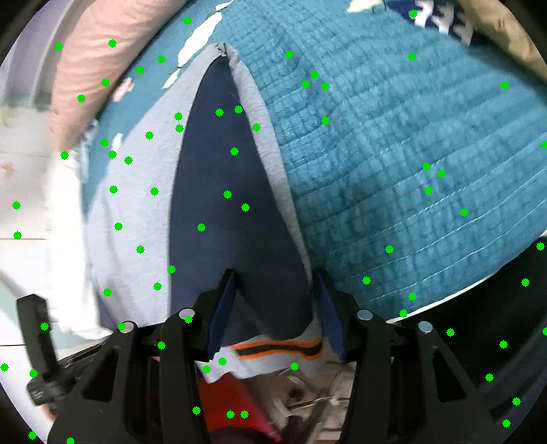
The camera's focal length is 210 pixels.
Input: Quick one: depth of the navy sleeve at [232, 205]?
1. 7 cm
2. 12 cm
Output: 2
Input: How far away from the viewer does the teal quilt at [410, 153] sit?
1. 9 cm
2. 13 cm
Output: 1
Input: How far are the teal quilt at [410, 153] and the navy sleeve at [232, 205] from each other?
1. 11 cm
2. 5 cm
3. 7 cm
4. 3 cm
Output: 1
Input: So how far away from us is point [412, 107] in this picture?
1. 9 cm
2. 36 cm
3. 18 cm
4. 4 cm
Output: 1
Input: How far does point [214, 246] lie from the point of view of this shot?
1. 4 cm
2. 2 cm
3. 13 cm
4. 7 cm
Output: 3
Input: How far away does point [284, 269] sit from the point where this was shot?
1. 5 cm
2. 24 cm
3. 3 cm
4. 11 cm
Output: 4
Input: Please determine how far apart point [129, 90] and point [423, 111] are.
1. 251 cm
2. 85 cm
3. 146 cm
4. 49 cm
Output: 4
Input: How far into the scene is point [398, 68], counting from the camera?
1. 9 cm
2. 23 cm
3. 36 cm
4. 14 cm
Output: 1
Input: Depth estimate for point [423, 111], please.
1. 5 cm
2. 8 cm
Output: 2
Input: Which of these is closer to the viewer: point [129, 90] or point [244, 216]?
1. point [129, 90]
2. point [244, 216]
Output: 2
